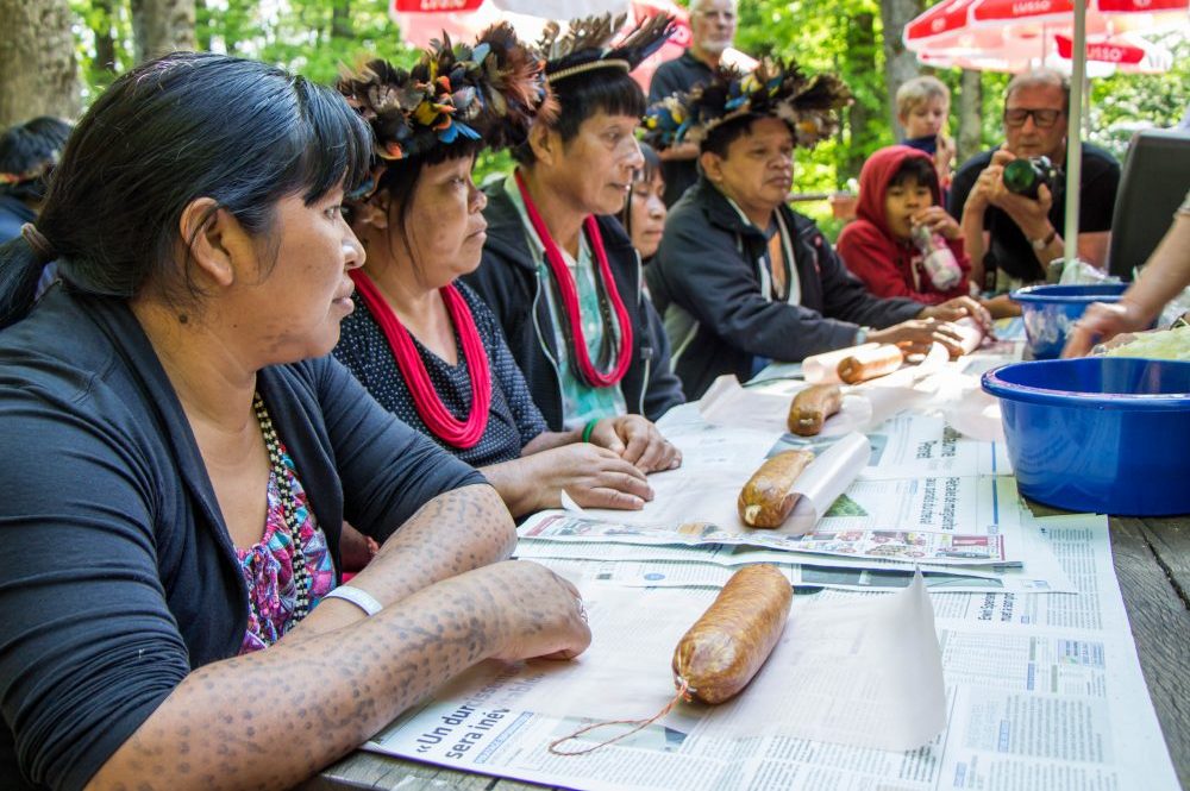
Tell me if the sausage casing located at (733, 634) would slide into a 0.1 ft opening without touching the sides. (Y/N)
N.
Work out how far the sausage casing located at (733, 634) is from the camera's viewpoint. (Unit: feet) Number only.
4
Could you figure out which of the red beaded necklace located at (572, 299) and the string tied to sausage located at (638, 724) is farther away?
red beaded necklace
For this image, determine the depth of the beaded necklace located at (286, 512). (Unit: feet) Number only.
4
